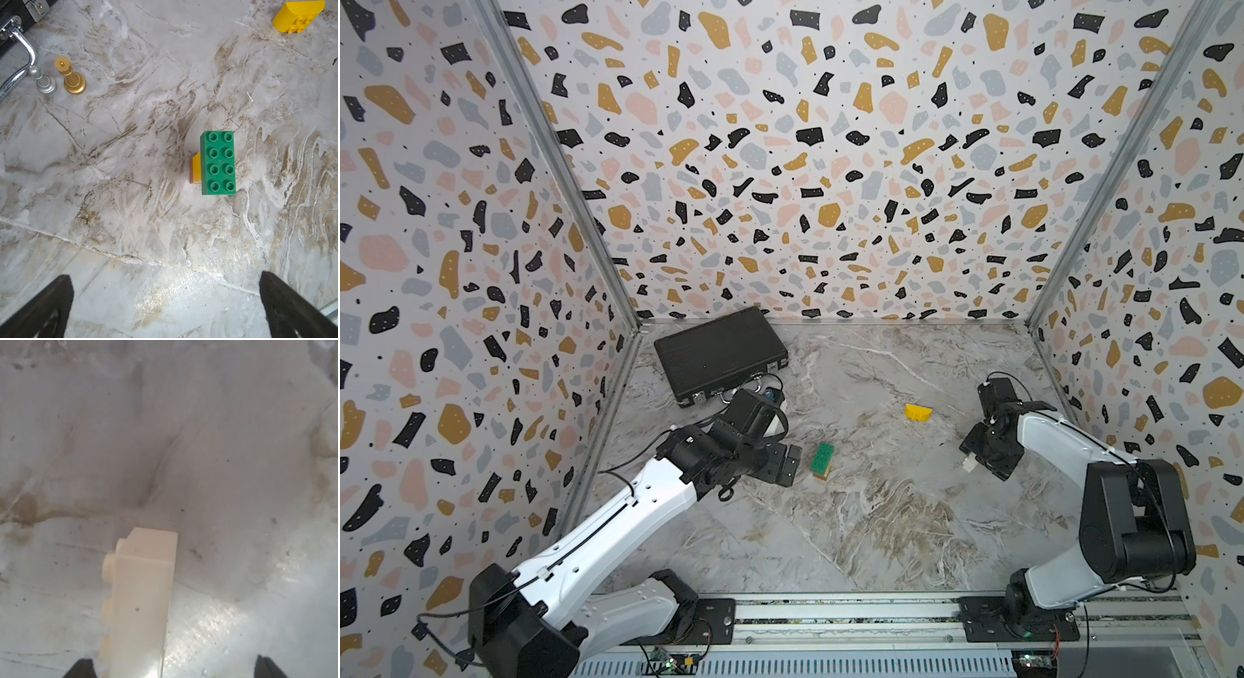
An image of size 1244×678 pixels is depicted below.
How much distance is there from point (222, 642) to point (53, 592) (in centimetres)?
8.3

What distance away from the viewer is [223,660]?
122 millimetres

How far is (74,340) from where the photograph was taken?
0.101 metres

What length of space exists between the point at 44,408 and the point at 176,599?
93 mm

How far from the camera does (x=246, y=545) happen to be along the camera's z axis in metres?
0.111

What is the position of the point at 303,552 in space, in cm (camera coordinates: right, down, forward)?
(5.8, 1.8, 10.9)

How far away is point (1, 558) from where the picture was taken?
0.121 m

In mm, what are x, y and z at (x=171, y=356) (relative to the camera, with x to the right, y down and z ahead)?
(1, -52, 100)

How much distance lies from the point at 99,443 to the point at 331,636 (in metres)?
0.130

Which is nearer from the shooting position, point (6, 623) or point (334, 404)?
point (334, 404)

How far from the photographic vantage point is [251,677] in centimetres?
12.2

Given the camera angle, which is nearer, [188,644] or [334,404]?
[334,404]

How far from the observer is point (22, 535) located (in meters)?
0.118

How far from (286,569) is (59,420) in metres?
0.111

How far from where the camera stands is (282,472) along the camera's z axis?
104 mm

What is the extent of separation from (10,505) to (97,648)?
0.246ft

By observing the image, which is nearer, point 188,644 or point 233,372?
point 233,372

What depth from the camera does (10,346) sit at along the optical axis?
0.103 meters

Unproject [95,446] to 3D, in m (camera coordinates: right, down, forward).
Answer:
(-0.030, -0.023, 0.108)

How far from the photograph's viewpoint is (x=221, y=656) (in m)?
0.122

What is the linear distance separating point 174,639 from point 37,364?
0.123 meters
